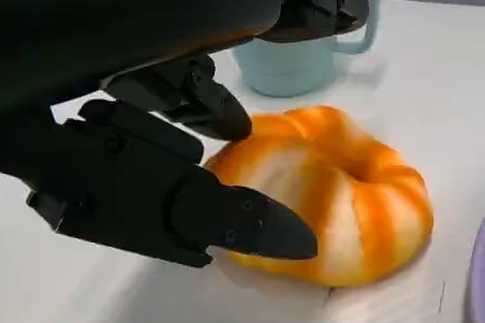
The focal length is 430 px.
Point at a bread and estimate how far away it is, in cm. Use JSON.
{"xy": [333, 194], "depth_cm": 17.1}
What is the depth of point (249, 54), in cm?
28.7
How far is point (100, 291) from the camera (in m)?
0.196
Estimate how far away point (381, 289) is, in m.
0.182
